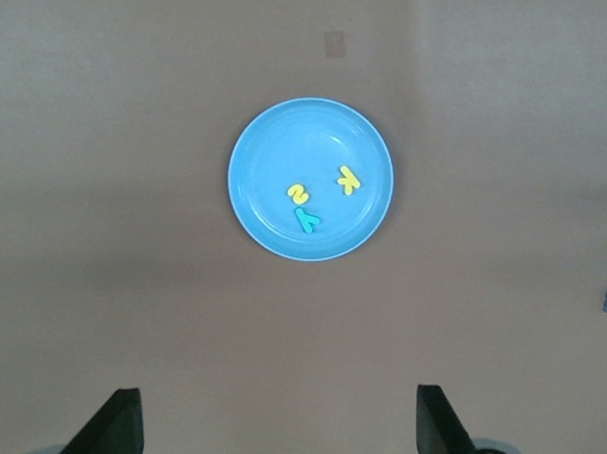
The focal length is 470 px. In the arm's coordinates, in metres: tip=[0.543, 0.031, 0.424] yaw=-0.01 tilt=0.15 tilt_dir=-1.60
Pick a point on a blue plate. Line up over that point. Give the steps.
Blue plate: at (311, 163)
Going straight down, the gripper lands at: (303, 189)
Error right in the image ~ 0.010 m
Error up in the image ~ 0.032 m
Image right, in the arm's axes = (cos(yaw), sin(yaw)) = (cos(-0.01), sin(-0.01)) = (1.000, -0.010)
Image up, in the arm's axes = (-sin(yaw), cos(yaw)) = (0.010, 1.000)
Move = error right * image right + error up * image up = 0.010 * (1.000, -0.010) + 0.032 * (0.010, 1.000) = (0.010, 0.032) m
Goal = tip + move = (0.543, 0.031) + (0.010, 0.032) = (0.553, 0.063) m
Length of the move = sqrt(0.010**2 + 0.032**2) = 0.034 m
Already lined up (within 0.02 m)? 0.034 >= 0.02, so no
